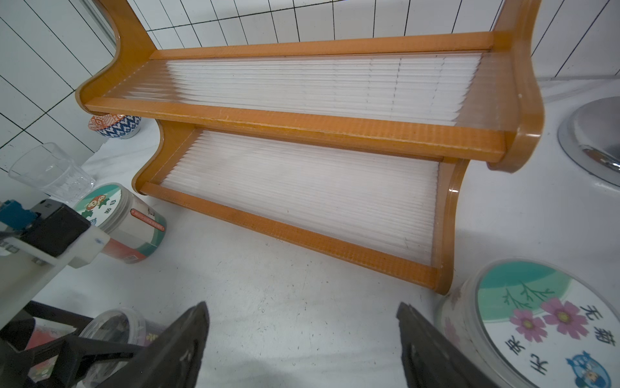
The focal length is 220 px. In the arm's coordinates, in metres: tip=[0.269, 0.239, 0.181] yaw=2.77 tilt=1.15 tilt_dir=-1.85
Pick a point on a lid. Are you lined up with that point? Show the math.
Lid: pixel (550, 325)
Where the gripper would land, going straight down: (333, 354)
Error right in the picture ≈ 0.145 m
Error up in the picture ≈ 0.007 m
Picture right, in the arm's axes = (cos(yaw), sin(yaw)) = (cos(2.77), sin(2.77)) = (-0.932, 0.363)
Picture up, in the arm's axes = (-sin(yaw), cos(yaw)) = (-0.363, -0.932)
Move = error right × picture right + error up × picture up = 0.145 × (-0.932, 0.363) + 0.007 × (-0.363, -0.932) = (-0.138, 0.046) m
Target = tip + move = (0.269, 0.239) + (-0.138, 0.046) = (0.131, 0.285) m
Length of the move = √((-0.138)² + 0.046²) = 0.145 m
Lined up (within 0.02 m)? 0.145 ≥ 0.02, so no
